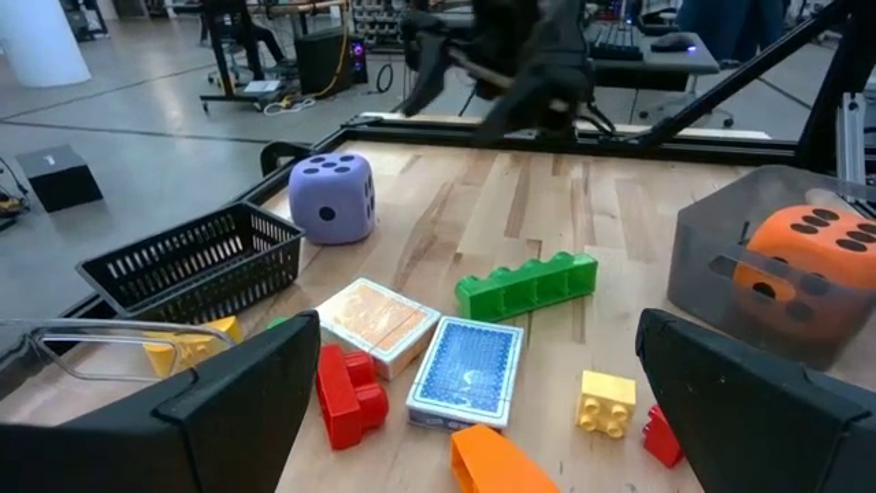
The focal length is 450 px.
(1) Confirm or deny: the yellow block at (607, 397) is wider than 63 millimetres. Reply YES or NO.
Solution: NO
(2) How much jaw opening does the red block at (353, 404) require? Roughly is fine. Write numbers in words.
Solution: Thirty-eight millimetres
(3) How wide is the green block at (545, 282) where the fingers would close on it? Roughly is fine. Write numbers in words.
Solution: Thirty-nine millimetres
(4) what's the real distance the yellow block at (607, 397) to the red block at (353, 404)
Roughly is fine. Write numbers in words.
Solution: One hundred fifty-three millimetres
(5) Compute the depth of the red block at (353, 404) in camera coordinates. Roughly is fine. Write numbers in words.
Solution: Two hundred sixty-eight millimetres
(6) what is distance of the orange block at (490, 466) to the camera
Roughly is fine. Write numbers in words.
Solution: Two hundred thirty millimetres
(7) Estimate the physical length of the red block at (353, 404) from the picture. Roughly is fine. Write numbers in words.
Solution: Sixty millimetres
